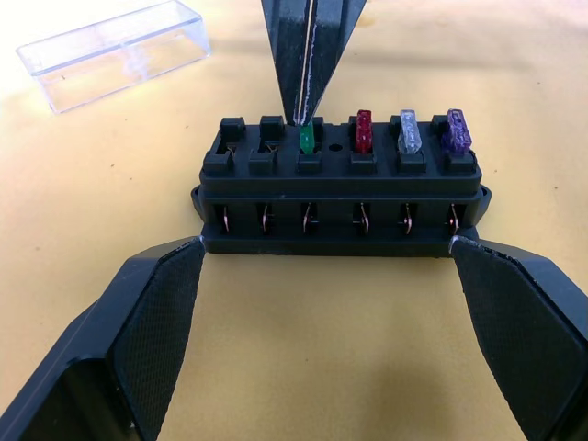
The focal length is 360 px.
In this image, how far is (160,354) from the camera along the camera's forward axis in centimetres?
7.1

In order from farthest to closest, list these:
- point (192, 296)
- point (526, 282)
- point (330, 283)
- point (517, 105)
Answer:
point (517, 105) → point (330, 283) → point (192, 296) → point (526, 282)

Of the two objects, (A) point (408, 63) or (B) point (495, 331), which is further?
(A) point (408, 63)

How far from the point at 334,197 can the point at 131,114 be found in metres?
0.129

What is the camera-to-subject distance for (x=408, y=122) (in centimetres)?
11.9

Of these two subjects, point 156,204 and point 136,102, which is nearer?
point 156,204

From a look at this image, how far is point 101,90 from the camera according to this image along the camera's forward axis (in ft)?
0.663

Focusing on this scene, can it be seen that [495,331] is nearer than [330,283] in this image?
Yes

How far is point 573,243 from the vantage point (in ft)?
0.411

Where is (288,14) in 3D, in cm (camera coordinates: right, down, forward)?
(-0.1, -6.0, 10.5)

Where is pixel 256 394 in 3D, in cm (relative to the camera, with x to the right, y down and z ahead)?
(-1.0, 4.9, 10.0)

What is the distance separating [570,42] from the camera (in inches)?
8.43

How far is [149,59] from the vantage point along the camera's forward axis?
222 mm

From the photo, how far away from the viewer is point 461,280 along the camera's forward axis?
0.095 meters

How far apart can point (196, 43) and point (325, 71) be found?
154 millimetres

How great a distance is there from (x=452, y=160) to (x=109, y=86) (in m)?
0.189

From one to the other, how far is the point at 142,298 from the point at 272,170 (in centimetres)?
6.2

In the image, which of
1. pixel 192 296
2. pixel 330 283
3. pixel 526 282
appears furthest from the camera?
pixel 330 283

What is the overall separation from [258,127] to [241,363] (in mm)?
82

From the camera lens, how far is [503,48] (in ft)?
0.702

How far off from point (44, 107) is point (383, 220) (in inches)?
7.56

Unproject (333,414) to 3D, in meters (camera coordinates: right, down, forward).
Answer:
(0.011, 0.053, 0.096)

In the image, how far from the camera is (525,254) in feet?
0.249
